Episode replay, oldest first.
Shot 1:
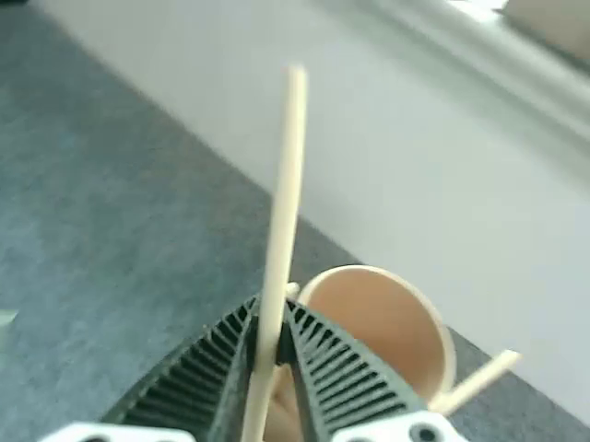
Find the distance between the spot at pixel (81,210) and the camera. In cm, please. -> ~43.0 cm.
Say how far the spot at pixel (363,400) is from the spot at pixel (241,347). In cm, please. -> ~3.4 cm.
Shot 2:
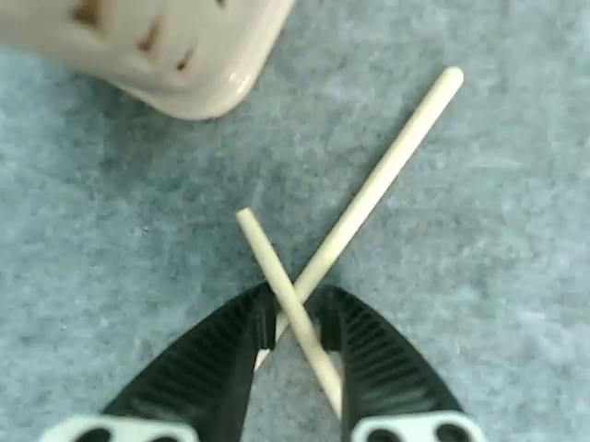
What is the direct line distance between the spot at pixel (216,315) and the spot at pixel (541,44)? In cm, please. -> ~12.5 cm.
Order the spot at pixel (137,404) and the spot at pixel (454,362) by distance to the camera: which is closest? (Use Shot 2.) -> The spot at pixel (137,404).
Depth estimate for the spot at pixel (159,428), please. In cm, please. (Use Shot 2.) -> ~7.6 cm.
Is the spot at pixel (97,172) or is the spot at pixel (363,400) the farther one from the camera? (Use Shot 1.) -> The spot at pixel (97,172).
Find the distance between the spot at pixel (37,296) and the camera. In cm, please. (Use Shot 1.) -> ~35.0 cm.
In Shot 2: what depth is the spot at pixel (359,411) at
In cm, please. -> ~8.2 cm.
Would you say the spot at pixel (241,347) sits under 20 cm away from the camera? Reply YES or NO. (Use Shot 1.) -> YES.
